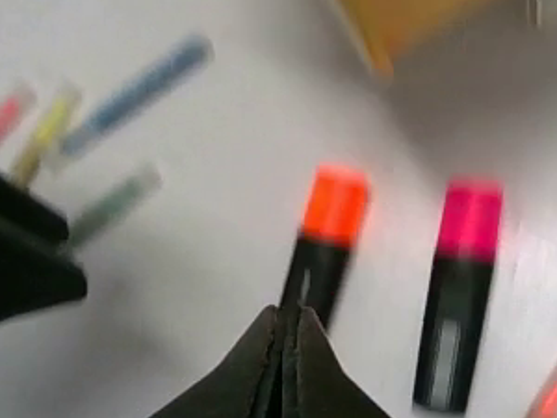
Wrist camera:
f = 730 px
Q1. Depth estimate for the spot at (290, 309), please.
A1. Close to 0.347 m.

Q2. Camera distance of the spot at (312, 305)?
A2. About 0.344 m from the camera.

Q3. Depth ordering question: the spot at (485, 381) in front of the spot at (95, 244) relative to the camera?
A3. Yes

Q4. What is the true 3D distance from the spot at (312, 305) to the spot at (39, 400)?
A4. Roughly 0.165 m in a straight line.

Q5. Where along the depth axis is the spot at (479, 331), counting from the camera?
A5. 0.319 m from the camera.

Q6. the camera and the spot at (544, 60) less than 0.2 m apart?
A6. No

Q7. what's the real distance the spot at (485, 381) to the spot at (290, 309)
A7. The distance is about 0.096 m.

